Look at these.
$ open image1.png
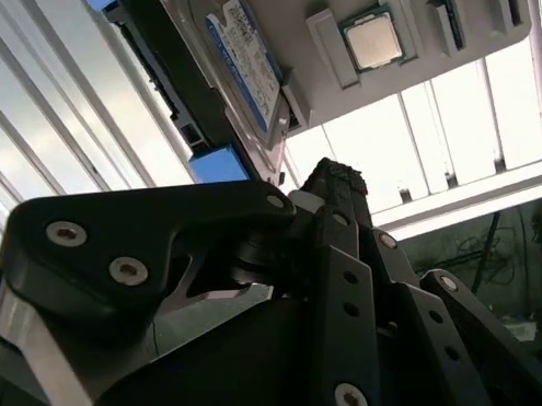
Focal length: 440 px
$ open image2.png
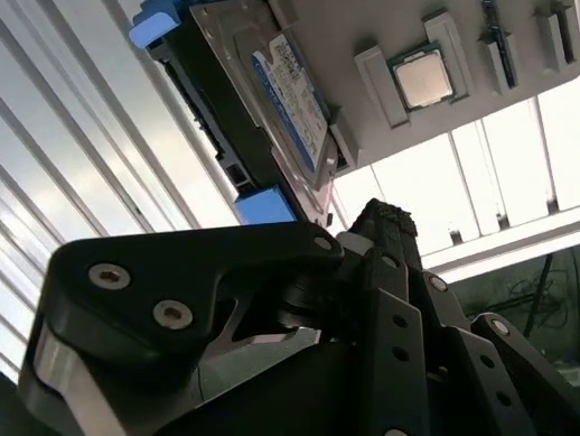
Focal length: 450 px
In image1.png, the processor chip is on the right.
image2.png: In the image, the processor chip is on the right.
